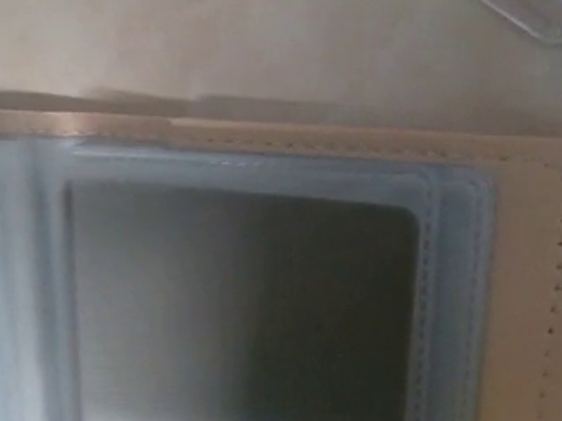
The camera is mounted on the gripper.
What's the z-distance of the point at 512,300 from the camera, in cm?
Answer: The camera is 9.5 cm from the point at 512,300.
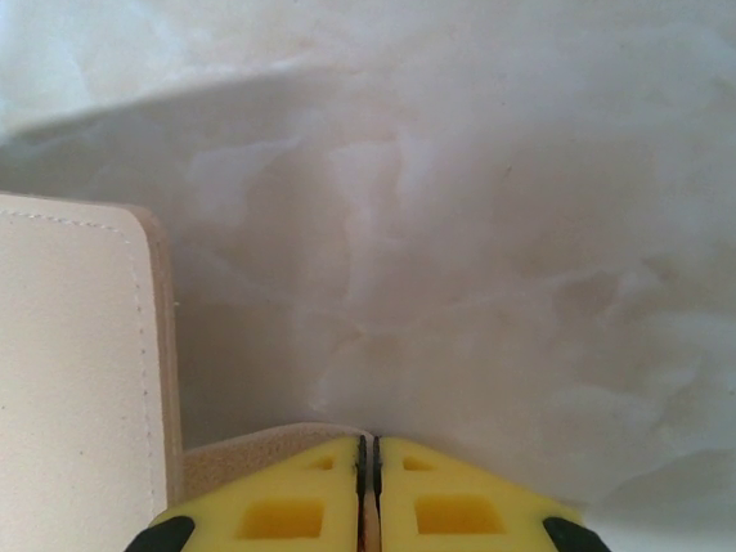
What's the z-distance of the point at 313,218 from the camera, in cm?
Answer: The camera is 8.7 cm from the point at 313,218.
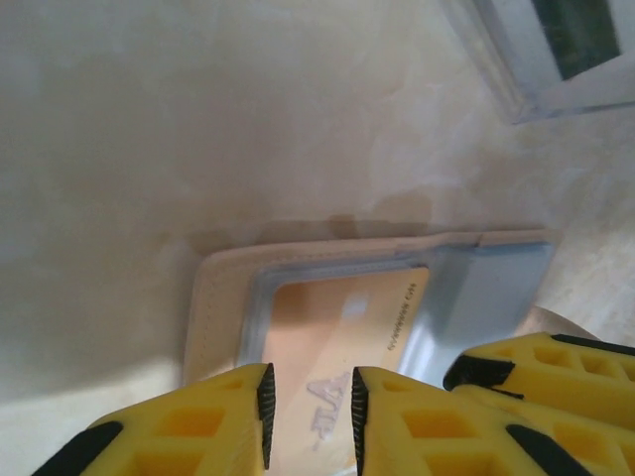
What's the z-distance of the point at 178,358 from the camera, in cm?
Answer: The camera is 9.6 cm from the point at 178,358.
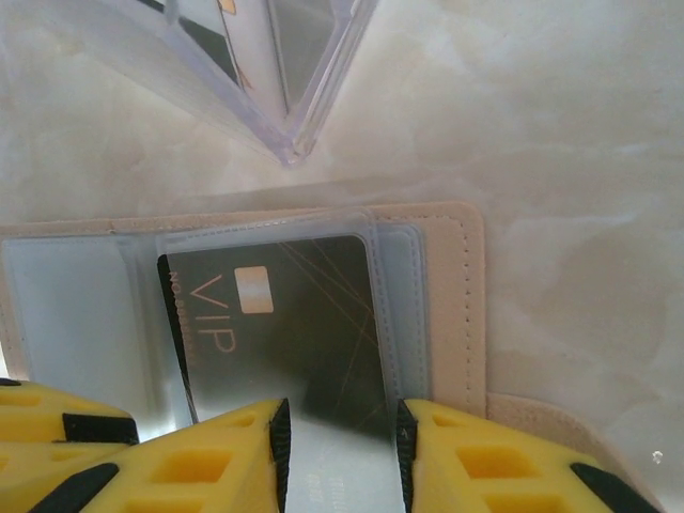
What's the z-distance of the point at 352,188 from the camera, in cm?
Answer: The camera is 9.4 cm from the point at 352,188.
